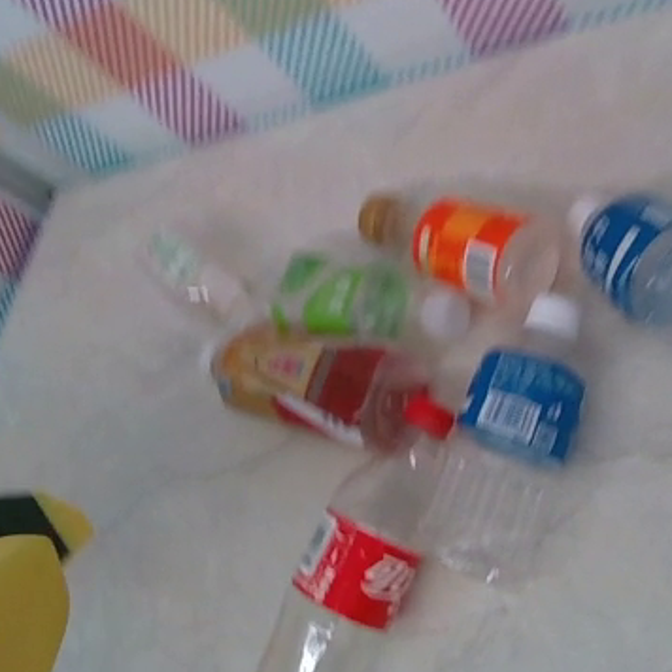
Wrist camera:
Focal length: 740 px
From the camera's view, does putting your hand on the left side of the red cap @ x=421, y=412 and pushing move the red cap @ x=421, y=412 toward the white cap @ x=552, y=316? yes
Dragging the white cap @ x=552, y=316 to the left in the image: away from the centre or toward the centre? toward the centre
